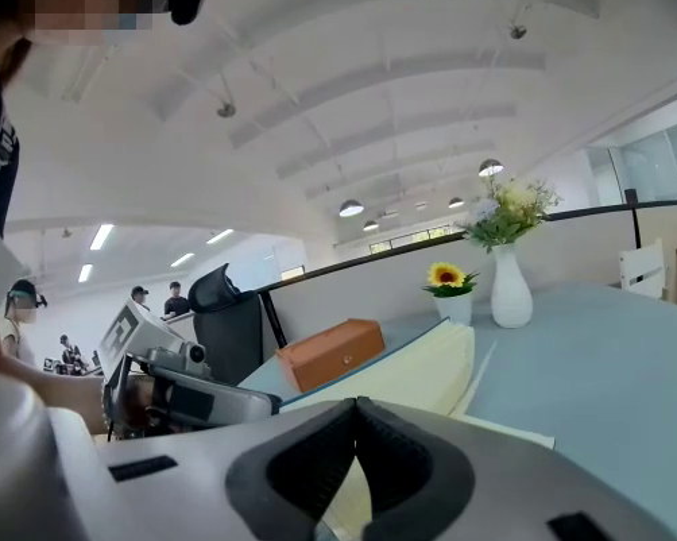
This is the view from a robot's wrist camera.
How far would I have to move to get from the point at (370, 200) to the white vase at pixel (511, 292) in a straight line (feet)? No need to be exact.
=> 19 feet.
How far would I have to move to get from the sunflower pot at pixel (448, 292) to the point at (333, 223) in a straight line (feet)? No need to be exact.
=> 18 feet.
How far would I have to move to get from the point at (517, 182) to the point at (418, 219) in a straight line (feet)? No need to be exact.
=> 19 feet.
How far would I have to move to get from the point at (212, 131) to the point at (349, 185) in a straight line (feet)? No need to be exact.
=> 11 feet.
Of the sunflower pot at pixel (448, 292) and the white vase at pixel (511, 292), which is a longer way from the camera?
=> The sunflower pot.
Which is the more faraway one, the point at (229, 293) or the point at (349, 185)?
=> The point at (349, 185).
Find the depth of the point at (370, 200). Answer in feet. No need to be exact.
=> 19 feet.
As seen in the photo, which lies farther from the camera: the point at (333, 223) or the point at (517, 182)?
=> The point at (333, 223).
